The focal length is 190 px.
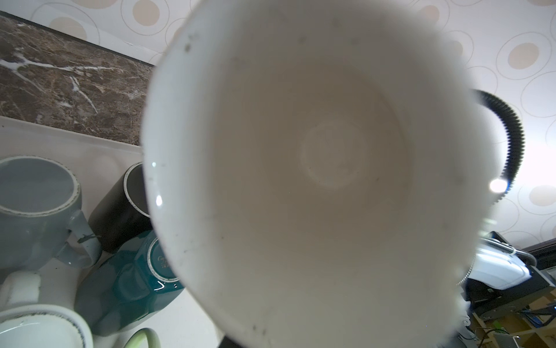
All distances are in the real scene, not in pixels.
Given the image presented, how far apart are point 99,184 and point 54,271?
113 mm

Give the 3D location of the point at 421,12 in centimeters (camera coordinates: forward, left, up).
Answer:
(55.4, -41.7, 43.3)

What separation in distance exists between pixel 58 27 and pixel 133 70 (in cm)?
12.4

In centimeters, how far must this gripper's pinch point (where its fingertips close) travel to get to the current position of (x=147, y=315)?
18.1

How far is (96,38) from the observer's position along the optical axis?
42.7 centimetres

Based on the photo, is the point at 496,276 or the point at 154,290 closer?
the point at 154,290

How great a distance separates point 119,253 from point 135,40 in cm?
52.1

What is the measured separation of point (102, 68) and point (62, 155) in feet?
0.751

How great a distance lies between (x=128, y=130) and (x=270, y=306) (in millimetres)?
425

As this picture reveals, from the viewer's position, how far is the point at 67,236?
0.178 meters

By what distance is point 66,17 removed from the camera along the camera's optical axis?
0.373 meters

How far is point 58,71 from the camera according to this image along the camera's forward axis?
0.321m

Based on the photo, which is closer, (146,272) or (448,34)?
(146,272)

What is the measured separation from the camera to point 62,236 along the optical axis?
17.1 centimetres

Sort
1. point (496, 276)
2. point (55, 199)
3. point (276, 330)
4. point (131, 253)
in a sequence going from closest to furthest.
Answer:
point (276, 330)
point (55, 199)
point (131, 253)
point (496, 276)

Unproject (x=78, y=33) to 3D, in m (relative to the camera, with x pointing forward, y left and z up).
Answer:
(0.400, 0.406, 0.272)

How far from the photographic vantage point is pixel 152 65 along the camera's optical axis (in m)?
0.545

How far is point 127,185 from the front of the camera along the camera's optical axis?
21.5cm

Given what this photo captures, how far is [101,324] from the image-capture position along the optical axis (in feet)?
0.641

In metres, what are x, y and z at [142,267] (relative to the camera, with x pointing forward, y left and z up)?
(0.177, 0.121, -0.079)

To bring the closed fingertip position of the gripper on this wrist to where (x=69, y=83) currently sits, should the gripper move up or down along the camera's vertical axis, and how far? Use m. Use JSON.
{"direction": "up", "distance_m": 0.194}

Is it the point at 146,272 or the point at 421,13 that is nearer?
the point at 146,272

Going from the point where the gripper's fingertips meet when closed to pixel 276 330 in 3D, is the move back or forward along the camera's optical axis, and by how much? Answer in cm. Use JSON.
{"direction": "back", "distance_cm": 3.2}

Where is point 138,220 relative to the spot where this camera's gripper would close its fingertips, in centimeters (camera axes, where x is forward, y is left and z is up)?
(12.1, 15.1, 0.3)

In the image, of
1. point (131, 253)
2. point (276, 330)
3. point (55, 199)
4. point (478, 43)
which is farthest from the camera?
point (478, 43)

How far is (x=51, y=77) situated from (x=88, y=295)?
0.324 m

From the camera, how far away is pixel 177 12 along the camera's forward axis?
492 mm
